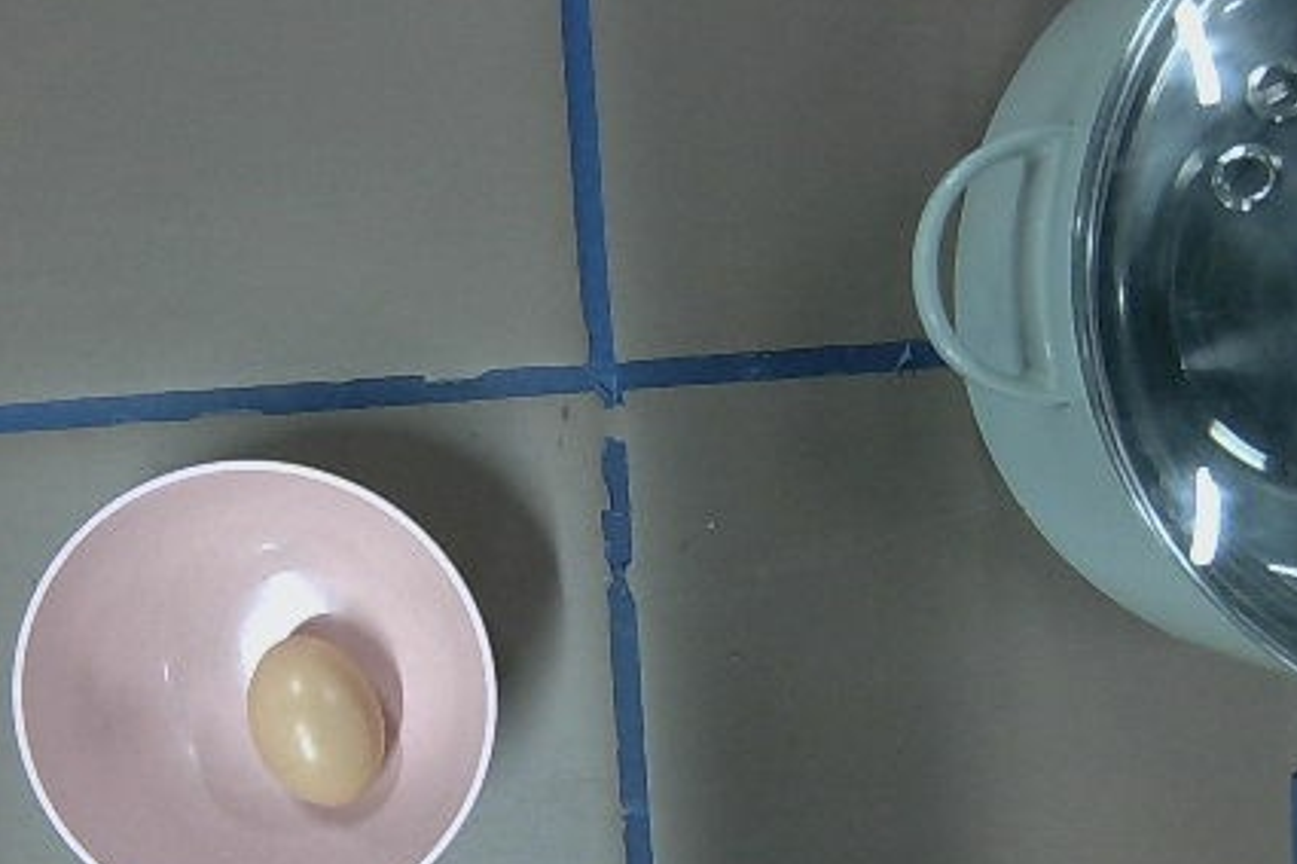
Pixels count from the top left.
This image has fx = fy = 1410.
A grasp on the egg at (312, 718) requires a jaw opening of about 2 inches.
